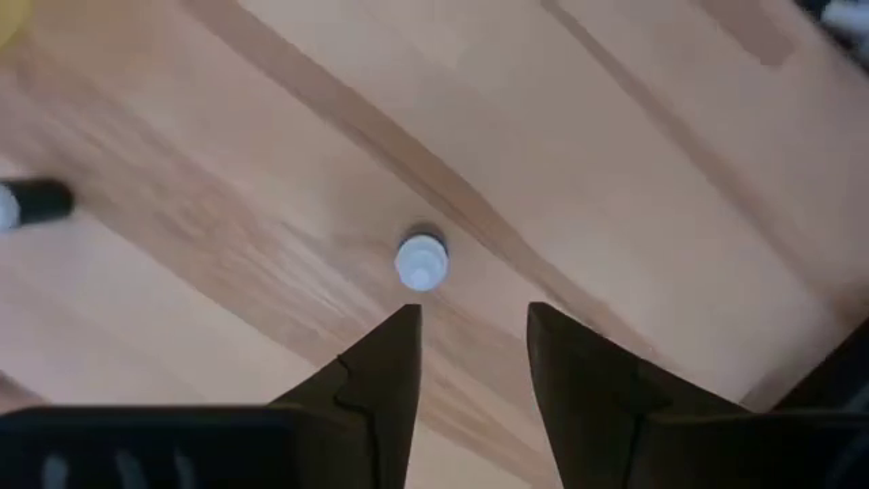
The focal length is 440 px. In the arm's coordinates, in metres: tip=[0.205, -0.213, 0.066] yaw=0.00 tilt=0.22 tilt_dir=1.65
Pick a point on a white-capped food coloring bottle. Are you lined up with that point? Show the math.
White-capped food coloring bottle: pixel (422, 262)
Where the gripper would land: (466, 271)
Gap right in the picture ≈ -0.016 m
Gap up in the picture ≈ 0.010 m
Picture right, in the arm's axes = (cos(yaw), sin(yaw)) = (cos(0.00), sin(0.00)) = (1.000, 0.000)
Picture up, in the arm's axes = (-sin(yaw), cos(yaw)) = (0.000, 1.000)
Move = gap right × picture right + gap up × picture up = -0.016 × (1.000, 0.000) + 0.010 × (0.000, 1.000) = (-0.016, 0.010) m
Target = tip + move = (0.205, -0.213) + (-0.016, 0.010) = (0.189, -0.203) m
Distance to move = √((-0.016)² + 0.010²) = 0.019 m
Lined up (within 0.02 m)? 0.019 < 0.02, so yes
